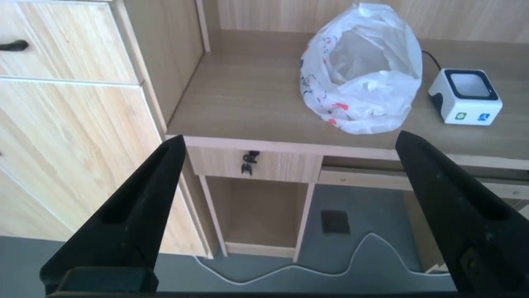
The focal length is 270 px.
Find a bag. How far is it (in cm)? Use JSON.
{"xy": [360, 78], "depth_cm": 45.7}
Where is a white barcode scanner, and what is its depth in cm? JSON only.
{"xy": [464, 94], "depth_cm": 55.4}
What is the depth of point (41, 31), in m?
0.41
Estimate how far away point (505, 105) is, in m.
0.63
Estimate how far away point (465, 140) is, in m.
0.55
